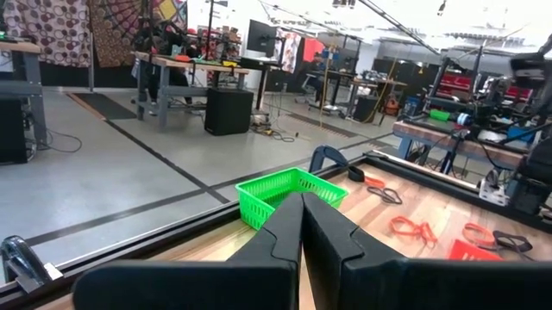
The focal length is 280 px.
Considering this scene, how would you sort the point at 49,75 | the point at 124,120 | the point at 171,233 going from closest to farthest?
the point at 171,233, the point at 124,120, the point at 49,75

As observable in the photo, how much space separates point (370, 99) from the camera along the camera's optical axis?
5.27 m

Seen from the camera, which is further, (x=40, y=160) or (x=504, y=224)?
(x=40, y=160)

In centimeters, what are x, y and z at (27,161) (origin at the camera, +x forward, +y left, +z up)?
(220.2, 199.7, -3.3)

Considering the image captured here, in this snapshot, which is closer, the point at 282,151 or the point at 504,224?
the point at 504,224

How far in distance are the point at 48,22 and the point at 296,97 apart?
402.9 cm

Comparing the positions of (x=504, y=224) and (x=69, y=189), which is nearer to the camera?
(x=504, y=224)

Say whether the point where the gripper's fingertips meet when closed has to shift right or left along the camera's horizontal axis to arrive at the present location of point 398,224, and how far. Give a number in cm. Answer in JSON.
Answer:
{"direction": "right", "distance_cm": 20.7}

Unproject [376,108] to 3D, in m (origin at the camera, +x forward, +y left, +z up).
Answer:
(5.302, -1.875, 0.939)

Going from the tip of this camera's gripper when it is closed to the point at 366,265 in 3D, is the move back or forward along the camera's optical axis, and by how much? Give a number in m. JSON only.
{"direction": "back", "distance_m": 0.056}

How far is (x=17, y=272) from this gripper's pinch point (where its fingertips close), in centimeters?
28.2

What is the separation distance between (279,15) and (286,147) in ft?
8.08

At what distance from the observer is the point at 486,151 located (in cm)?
140.0

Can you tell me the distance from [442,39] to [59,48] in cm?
570.7

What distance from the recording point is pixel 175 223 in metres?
0.35

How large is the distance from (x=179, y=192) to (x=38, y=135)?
5.001 ft

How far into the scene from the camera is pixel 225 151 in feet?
10.43

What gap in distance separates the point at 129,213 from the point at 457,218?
1.84 m

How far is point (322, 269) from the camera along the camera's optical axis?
0.07m

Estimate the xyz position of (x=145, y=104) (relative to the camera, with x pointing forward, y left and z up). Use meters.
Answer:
(3.817, 1.817, 0.725)

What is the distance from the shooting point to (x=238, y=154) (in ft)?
10.34

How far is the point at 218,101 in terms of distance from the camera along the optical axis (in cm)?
350.1

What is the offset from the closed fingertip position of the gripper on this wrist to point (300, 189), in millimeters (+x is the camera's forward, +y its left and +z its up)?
(393, -31, -38)

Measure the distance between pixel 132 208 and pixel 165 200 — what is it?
233 mm

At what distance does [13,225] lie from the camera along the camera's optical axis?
60.40 inches

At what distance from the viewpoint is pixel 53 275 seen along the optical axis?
244mm

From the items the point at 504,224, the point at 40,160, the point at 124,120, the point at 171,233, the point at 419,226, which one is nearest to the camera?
the point at 171,233
